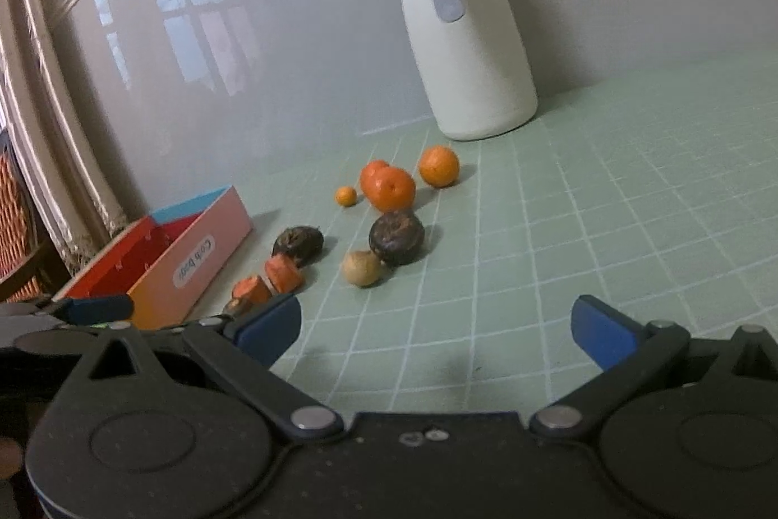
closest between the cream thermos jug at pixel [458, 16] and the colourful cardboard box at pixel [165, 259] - The colourful cardboard box
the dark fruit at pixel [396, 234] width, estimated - 4 centimetres
